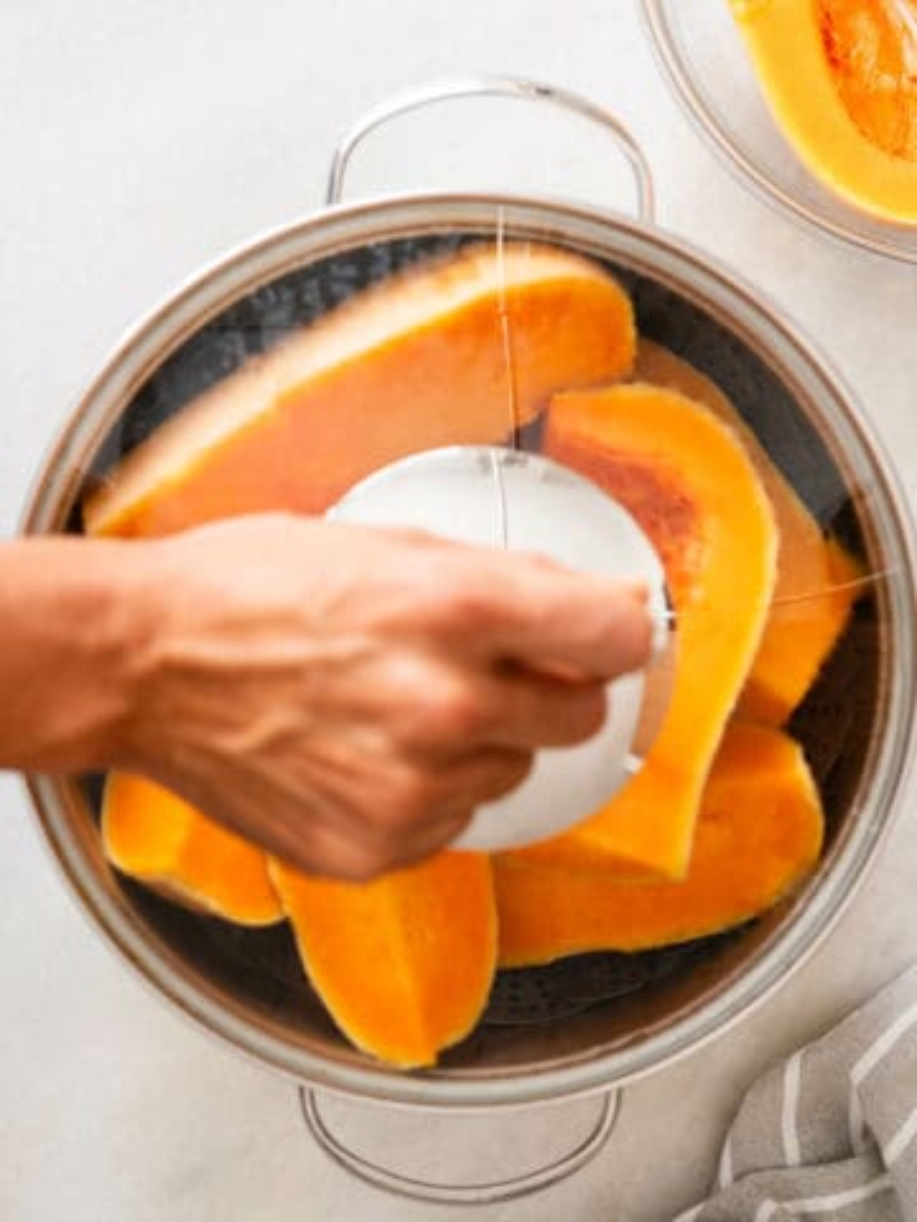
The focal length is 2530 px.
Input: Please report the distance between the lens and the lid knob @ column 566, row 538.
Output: 71.3 cm
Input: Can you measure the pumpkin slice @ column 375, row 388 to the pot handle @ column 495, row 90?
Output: 10.7 cm
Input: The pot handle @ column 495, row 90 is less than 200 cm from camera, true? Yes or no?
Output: Yes
